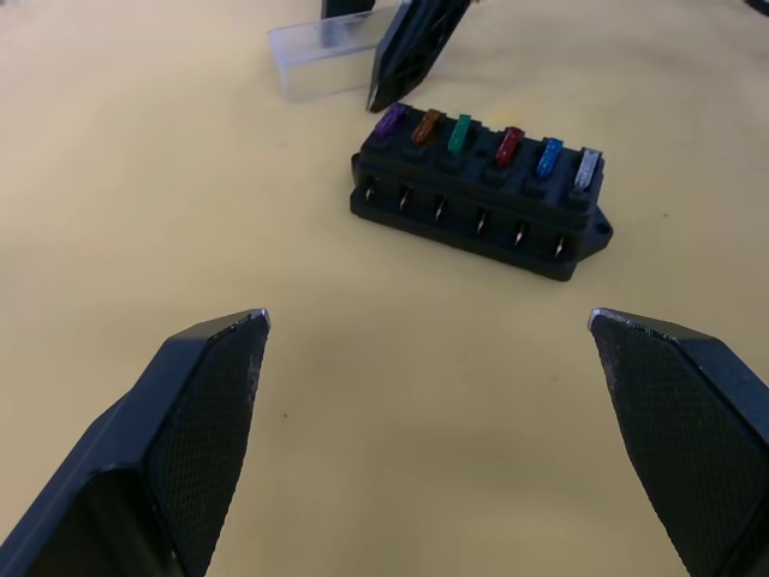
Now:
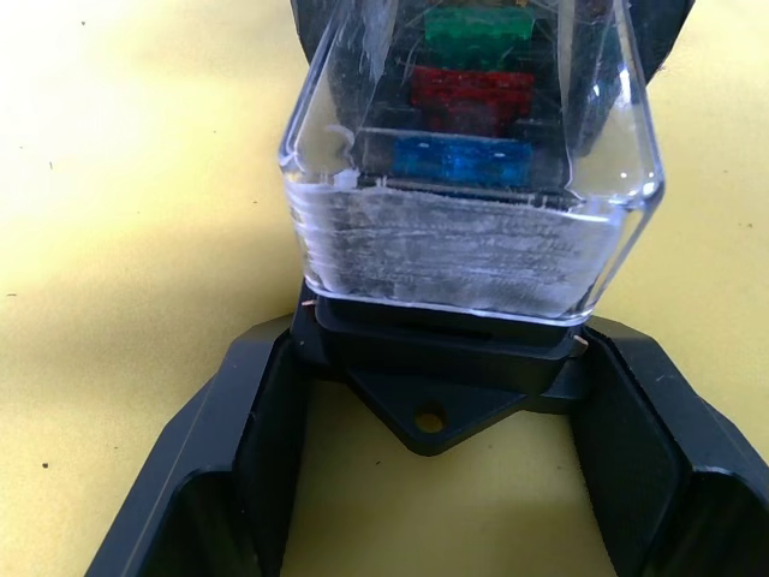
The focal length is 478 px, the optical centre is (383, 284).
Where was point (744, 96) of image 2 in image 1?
[734, 236]
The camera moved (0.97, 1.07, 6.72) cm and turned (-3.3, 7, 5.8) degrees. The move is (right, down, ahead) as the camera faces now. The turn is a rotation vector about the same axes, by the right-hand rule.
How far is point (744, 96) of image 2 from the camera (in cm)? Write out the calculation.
Match in image 1: (734, 236)
Lens distortion: small
Corrected for the turn = (734, 236) rotated by (3.3, -7, -5.8) degrees = (647, 183)
Parallax in x = 647 - 744 = -97 px
Pixels from centre = 647 - 383 = 264 px
Depth = (focal length · move right - pixels from centre · move ahead) / parallax = (478 · 0.97 - 264 · 6.72) / (-97) = (463.66 - 1774.08) / (-97) = -1310.42 / (-97) = 13.5 cm
